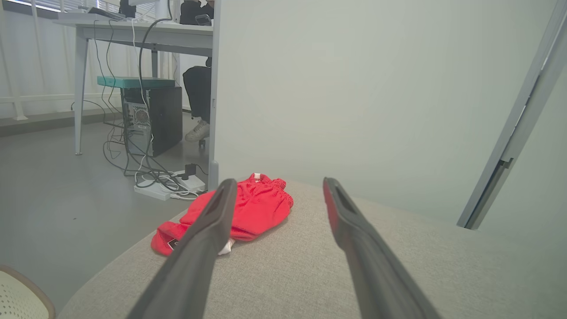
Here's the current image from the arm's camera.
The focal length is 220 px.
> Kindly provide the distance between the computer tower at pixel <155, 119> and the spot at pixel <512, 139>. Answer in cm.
The real-world distance between the computer tower at pixel <155, 119> and the spot at pixel <512, 139> is approximately 184.9 centimetres.
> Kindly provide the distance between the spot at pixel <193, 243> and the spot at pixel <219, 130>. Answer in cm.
The real-world distance between the spot at pixel <193, 243> and the spot at pixel <219, 130> is approximately 92.6 centimetres.
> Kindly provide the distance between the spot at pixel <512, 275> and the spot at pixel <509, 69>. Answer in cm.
The real-world distance between the spot at pixel <512, 275> and the spot at pixel <509, 69> is approximately 57.3 centimetres.
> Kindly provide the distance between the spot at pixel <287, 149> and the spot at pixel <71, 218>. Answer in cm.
The real-world distance between the spot at pixel <287, 149> and the spot at pixel <71, 218> is approximately 96.6 centimetres.
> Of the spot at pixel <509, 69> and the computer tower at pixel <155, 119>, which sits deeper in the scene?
In terms of distance to the camera, between the spot at pixel <509, 69> and the computer tower at pixel <155, 119> the larger belongs to the computer tower at pixel <155, 119>.
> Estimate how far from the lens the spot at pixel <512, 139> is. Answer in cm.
The camera is separated from the spot at pixel <512, 139> by 63.0 centimetres.
